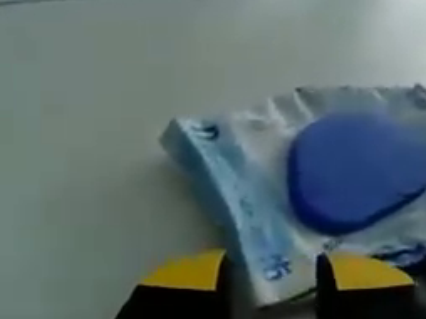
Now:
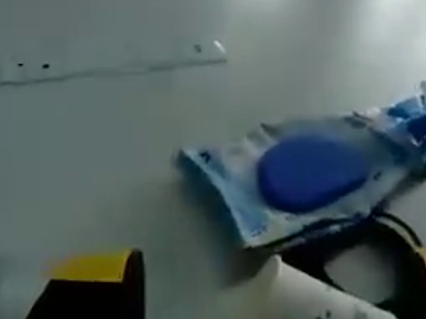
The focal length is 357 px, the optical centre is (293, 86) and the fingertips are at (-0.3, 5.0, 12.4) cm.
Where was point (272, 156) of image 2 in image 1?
[309, 140]
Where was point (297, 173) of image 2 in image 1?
[342, 170]
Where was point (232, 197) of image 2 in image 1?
[242, 204]
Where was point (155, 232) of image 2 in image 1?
[128, 244]
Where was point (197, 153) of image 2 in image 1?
[199, 126]
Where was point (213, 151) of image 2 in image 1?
[225, 125]
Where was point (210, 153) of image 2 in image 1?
[219, 127]
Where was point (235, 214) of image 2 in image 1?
[244, 236]
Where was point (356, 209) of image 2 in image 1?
[418, 234]
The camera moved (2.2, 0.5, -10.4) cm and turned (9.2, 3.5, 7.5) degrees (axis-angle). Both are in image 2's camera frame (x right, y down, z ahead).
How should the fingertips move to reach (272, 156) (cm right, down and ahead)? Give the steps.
In image 1: (309, 140)
Lens distortion: small
With the camera's turn undone = (309, 140) rotated by (-9.2, -3.5, -7.5) degrees = (298, 199)
Parallax in y = 199 - 156 = 43 px
Pixels from centre = 199 - 86 = 113 px
Depth = (focal length × move down - pixels from centre × move ahead) / parallax = (357 × 0.5 - 113 × (-10.4)) / 43 = (178.5 - (-1175.2)) / 43 = 1353.7 / 43 = 31.5 cm
Right of the camera ≈ -1.9 cm
Down from the camera ≈ 6.4 cm
Offset = (right, down, depth) - fingertips = (-1.9, 6.4, 31.5) - (-0.3, 5.0, 12.4) = (-1.6, 1.4, 19.1) cm
Would closing now pinch that exact spot? no
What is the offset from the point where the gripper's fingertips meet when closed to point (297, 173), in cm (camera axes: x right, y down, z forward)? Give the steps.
In image 1: (342, 170)
Lens distortion: small
With the camera's turn undone = (342, 170) rotated by (-9.2, -3.5, -7.5) degrees = (337, 226)
Parallax in y = 226 - 173 = 53 px
Pixels from centre = 226 - 86 = 140 px
Depth = (focal length × move down - pixels from centre × move ahead) / parallax = (357 × 0.5 - 140 × (-10.4)) / 53 = (178.5 - (-1456)) / 53 = 1634.5 / 53 = 30.8 cm
Right of the camera ≈ 0.4 cm
Down from the camera ≈ 7.7 cm
Offset = (right, down, depth) - fingertips = (0.4, 7.7, 30.8) - (-0.3, 5.0, 12.4) = (0.7, 2.7, 18.4) cm
Would closing now pinch that exact spot? no
